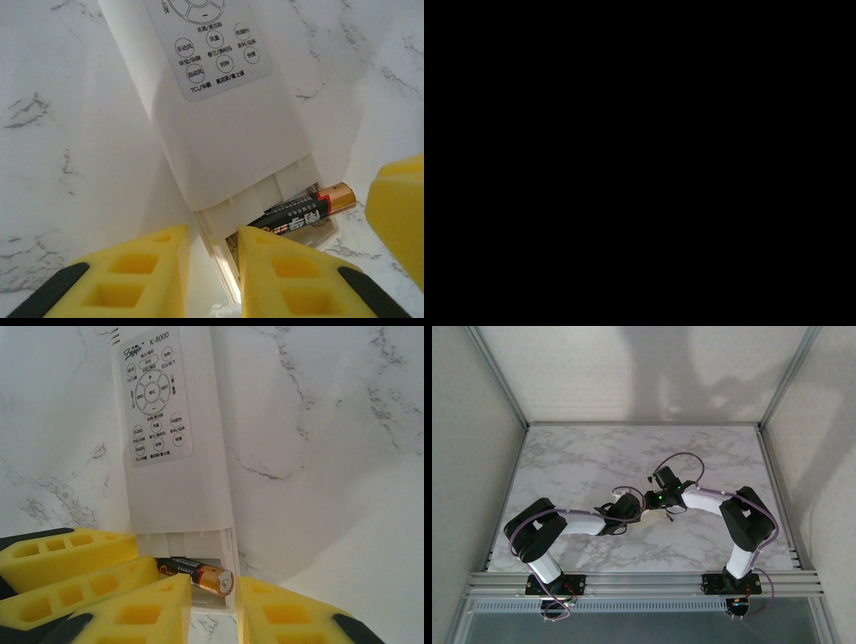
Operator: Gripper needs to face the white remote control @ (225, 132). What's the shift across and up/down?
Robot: Lining up the fingers on the white remote control @ (225, 132) means moving them 0 centimeters right and 4 centimeters up.
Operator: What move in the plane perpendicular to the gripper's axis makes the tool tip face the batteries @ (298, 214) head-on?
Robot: To line the gripper up with the batteries @ (298, 214), it should move 3 centimeters right and 1 centimeter up.
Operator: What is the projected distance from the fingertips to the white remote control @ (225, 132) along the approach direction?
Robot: The along-axis distance from the fingertips to the white remote control @ (225, 132) works out to 1 centimeter.
